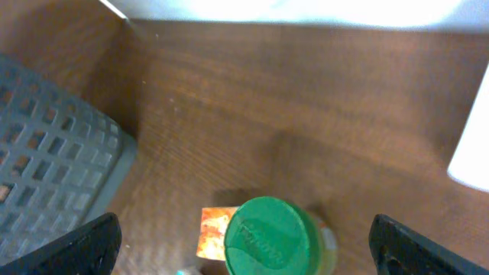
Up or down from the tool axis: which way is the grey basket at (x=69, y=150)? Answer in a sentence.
For pointing at the grey basket at (x=69, y=150), the required vertical shift in the end effector's frame is down.
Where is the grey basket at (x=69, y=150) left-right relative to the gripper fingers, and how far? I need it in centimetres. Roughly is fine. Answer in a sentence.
Measured left/right from the fingertips, the grey basket sits 24 centimeters to the left.
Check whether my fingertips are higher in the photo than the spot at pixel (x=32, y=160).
No.
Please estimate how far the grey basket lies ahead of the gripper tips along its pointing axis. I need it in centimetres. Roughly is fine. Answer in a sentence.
The forward offset of the grey basket from the gripper's fingertips along the gripper's axis is 22 centimeters.
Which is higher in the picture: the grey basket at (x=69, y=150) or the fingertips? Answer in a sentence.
In the picture, the grey basket at (x=69, y=150) appears higher than the fingertips.
